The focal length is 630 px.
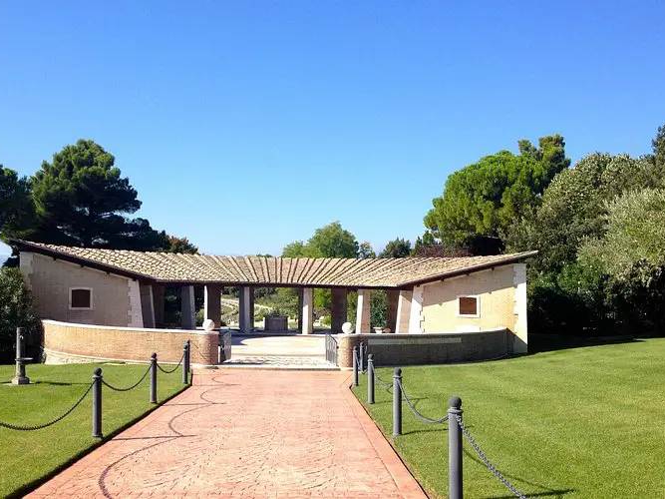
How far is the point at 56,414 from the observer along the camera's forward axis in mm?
11132

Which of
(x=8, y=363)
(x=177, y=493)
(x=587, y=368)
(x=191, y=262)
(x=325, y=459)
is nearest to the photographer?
(x=177, y=493)

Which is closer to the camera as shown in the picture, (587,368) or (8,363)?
(587,368)

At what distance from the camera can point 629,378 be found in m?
14.5

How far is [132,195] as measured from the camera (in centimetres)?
4889

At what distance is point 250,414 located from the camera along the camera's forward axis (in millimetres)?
12241

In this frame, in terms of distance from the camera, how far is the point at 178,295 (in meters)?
45.4

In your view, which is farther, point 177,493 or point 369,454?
point 369,454

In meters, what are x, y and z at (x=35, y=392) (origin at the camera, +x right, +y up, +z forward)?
(-6.59, -3.17, 13.66)

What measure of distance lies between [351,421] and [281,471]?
3.68m

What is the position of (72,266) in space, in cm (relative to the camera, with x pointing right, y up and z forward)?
(-1082, -73, 2567)

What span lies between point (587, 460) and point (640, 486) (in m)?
1.10

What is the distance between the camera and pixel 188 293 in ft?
102

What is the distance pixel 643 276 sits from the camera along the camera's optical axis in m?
23.0

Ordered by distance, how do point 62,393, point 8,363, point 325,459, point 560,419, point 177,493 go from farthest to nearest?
1. point 8,363
2. point 62,393
3. point 560,419
4. point 325,459
5. point 177,493

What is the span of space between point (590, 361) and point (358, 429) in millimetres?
11145

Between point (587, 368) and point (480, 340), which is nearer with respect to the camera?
point (587, 368)

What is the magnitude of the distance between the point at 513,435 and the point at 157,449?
209 inches

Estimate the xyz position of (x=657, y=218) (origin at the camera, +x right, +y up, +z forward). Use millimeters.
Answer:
(9655, 932, 18953)

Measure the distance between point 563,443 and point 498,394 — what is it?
460 cm

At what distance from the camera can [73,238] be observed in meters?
46.5

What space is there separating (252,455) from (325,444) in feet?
4.34

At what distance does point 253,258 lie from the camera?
3481 cm
